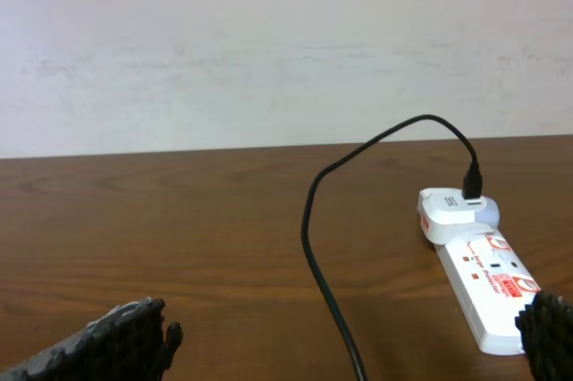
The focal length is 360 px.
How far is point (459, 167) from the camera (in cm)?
52.6
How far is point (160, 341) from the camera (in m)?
0.093
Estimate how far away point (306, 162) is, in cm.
57.2
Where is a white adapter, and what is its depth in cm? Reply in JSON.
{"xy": [494, 285], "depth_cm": 29.6}
